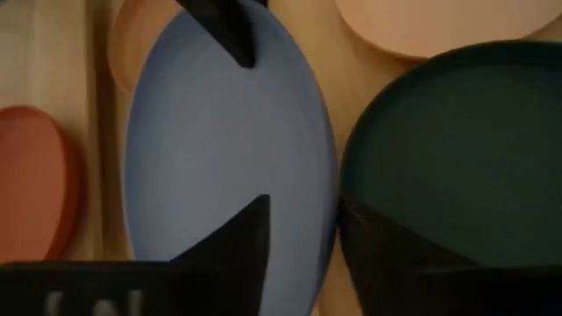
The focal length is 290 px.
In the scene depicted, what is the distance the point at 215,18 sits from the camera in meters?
0.126

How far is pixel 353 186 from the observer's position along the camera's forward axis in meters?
0.220

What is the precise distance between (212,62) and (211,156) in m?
0.054

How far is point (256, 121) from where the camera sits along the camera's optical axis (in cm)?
14.6

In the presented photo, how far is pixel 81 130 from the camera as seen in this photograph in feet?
0.974

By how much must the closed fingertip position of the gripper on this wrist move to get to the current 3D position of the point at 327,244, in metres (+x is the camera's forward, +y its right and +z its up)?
(-0.013, 0.005, -0.009)

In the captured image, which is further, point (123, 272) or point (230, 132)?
point (230, 132)

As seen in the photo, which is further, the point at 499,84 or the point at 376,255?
the point at 499,84

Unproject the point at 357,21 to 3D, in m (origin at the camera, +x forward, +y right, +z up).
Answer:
(0.244, 0.065, 0.121)

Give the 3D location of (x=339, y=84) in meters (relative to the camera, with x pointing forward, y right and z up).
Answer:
(0.251, 0.050, 0.068)

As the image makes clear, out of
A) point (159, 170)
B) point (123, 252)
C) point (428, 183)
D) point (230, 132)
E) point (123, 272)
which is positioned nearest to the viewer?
point (123, 272)

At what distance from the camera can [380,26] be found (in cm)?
24.3

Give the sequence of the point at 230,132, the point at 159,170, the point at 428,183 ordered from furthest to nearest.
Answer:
the point at 428,183
the point at 159,170
the point at 230,132

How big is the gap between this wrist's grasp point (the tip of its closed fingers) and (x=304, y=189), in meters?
0.015

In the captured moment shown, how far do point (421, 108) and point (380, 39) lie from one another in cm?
6.8

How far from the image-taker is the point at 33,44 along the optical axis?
36.1cm

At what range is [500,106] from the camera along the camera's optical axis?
19.7 centimetres

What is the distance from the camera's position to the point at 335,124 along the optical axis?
0.246 m

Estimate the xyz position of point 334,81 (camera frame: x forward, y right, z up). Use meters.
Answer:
(0.253, 0.046, 0.071)

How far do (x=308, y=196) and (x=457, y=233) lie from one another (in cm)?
13.8

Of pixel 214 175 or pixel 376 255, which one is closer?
pixel 376 255

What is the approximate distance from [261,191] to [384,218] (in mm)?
71

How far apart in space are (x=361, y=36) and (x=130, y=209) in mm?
219

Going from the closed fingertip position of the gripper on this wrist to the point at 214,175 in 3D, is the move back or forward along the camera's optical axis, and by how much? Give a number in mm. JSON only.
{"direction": "forward", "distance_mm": 53}

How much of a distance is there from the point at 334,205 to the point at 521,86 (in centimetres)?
18.6

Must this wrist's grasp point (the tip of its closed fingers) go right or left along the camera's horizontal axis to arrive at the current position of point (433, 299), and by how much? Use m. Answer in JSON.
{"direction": "right", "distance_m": 0.018}

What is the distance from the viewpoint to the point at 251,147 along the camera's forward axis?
148 millimetres
